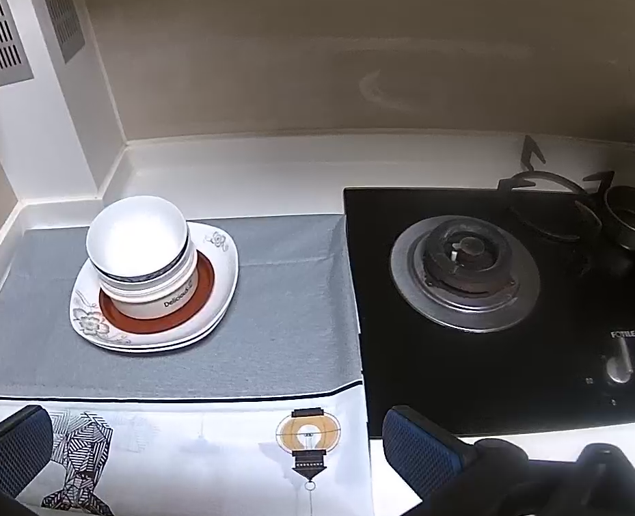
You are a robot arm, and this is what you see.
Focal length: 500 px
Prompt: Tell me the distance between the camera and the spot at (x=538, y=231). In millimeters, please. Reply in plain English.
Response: Roughly 706 millimetres.

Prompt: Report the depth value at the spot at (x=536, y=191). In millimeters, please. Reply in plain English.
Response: Roughly 776 millimetres from the viewpoint.

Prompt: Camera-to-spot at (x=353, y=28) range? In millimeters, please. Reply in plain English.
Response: 698 millimetres, roughly.

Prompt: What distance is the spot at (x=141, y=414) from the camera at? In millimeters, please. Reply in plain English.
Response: Around 506 millimetres.

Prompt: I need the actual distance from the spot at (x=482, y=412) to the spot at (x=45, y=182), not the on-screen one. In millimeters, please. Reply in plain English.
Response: About 685 millimetres.

